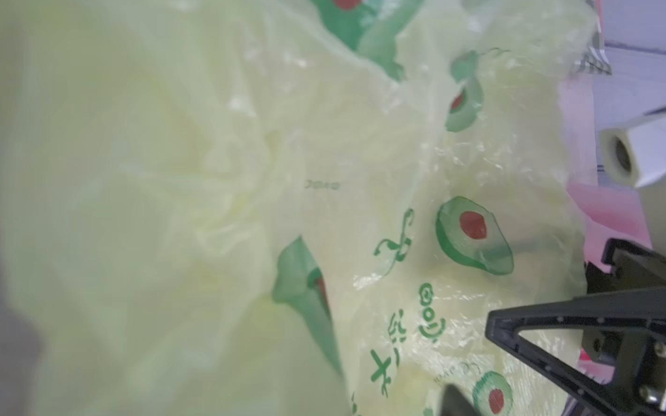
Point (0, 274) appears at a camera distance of 3 inches.
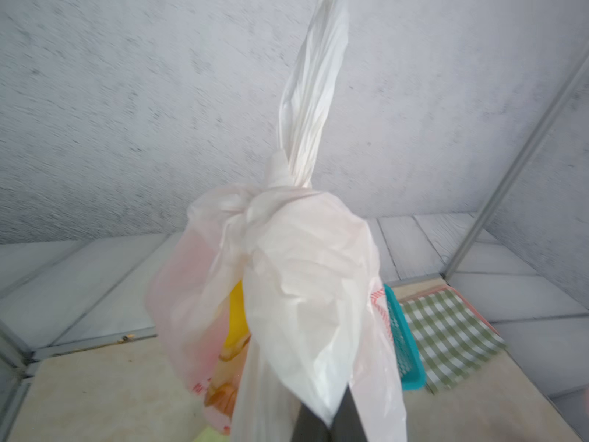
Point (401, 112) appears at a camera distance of 20 inches.
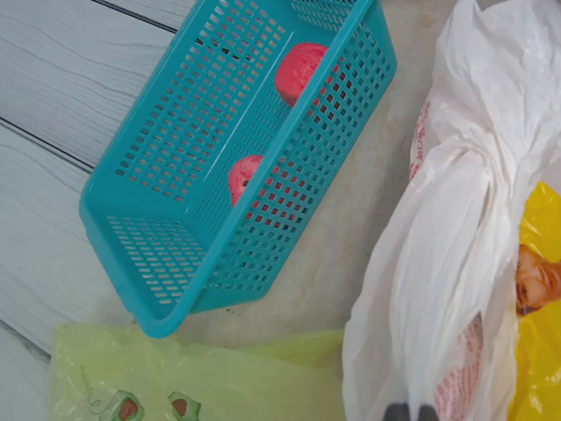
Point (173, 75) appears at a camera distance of 19 inches.
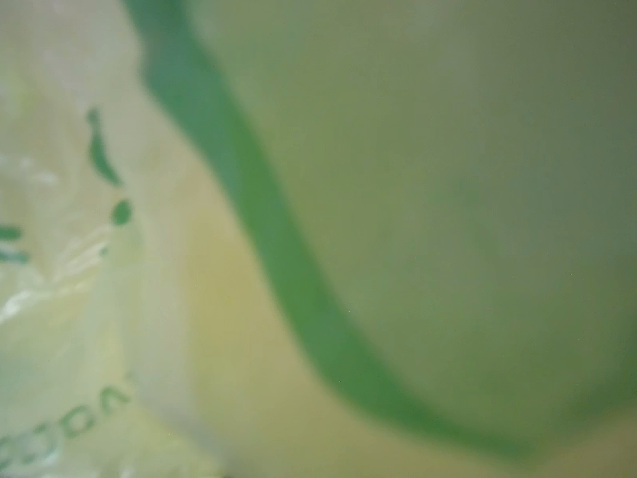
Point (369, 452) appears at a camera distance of 4 inches.
